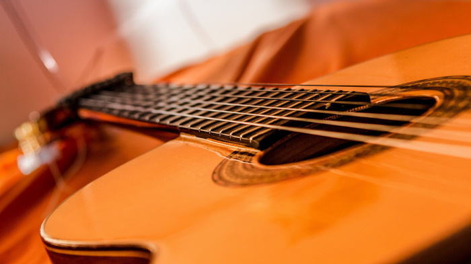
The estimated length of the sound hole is 8.9 cm.
